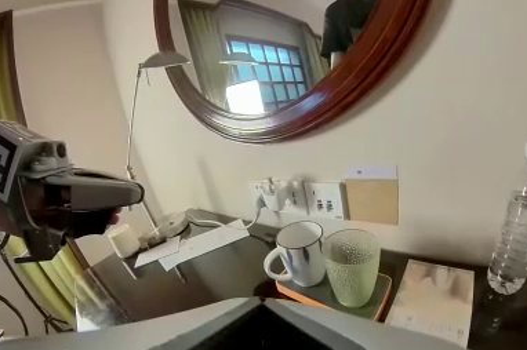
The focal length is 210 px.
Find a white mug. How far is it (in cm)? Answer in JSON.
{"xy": [297, 250], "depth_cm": 29.5}
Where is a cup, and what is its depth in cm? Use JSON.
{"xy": [352, 252], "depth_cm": 28.9}
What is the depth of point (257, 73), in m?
0.422
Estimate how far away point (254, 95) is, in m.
0.451
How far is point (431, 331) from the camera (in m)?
0.192
